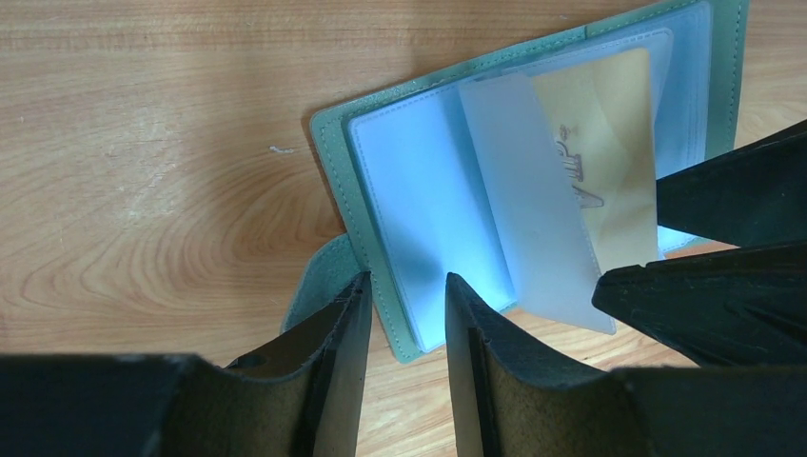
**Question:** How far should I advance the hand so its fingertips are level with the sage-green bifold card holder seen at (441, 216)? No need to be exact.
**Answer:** Approx. 2 cm

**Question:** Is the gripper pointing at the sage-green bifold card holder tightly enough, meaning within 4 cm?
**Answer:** Yep

